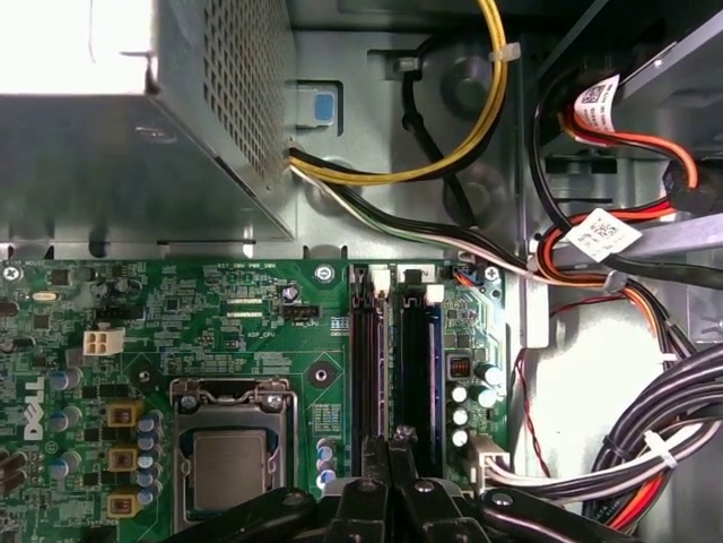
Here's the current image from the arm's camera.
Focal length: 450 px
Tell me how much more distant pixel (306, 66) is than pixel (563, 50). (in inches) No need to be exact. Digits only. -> 1
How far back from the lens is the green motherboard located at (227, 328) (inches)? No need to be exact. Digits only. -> 8
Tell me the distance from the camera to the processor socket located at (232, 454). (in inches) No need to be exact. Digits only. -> 7
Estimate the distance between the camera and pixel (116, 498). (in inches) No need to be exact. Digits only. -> 7
